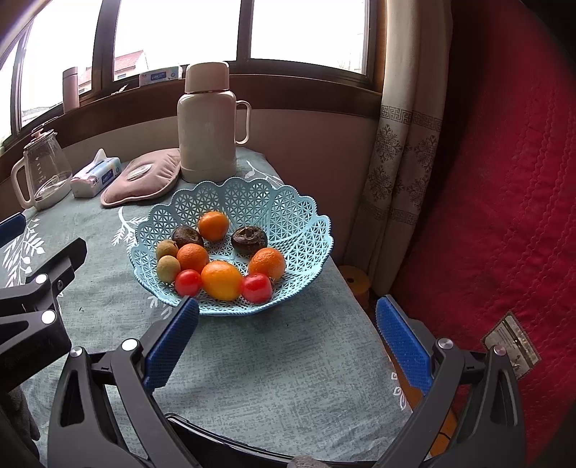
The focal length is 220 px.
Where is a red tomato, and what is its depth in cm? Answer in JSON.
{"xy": [256, 285], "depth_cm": 18.8}
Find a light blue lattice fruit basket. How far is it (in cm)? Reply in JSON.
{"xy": [288, 218], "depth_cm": 28.7}
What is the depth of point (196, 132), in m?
0.359
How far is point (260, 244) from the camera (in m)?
0.254
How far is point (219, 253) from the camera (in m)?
0.261
